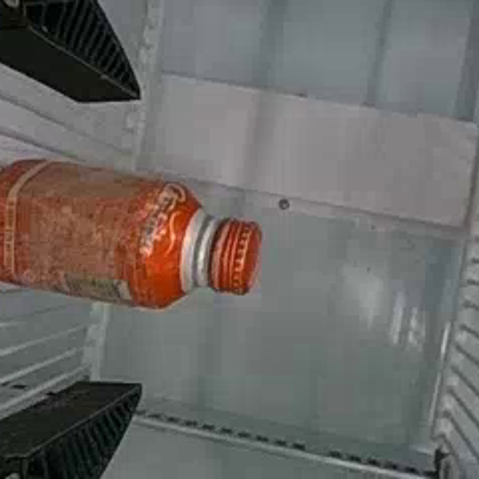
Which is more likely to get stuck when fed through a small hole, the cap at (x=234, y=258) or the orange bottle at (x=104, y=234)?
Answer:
the orange bottle
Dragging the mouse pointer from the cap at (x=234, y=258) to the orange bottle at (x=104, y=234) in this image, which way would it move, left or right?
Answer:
left
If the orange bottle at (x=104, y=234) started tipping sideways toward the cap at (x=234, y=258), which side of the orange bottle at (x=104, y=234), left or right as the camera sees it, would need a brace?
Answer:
right
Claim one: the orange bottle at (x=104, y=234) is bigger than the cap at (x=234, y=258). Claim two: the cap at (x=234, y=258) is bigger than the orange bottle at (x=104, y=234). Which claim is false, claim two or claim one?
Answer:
claim two
